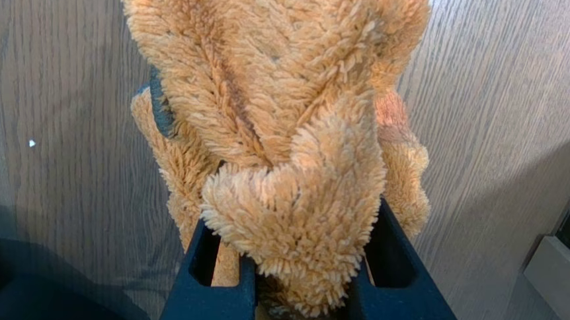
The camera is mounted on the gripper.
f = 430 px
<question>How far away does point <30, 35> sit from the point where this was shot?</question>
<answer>39.0 centimetres</answer>
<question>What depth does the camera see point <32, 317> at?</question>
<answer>38.7 centimetres</answer>
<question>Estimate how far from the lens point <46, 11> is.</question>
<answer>38.3 centimetres</answer>
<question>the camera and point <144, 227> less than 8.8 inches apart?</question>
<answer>no</answer>
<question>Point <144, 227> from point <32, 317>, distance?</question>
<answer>14.3 centimetres</answer>
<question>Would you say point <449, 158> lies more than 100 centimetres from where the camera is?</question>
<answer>no</answer>
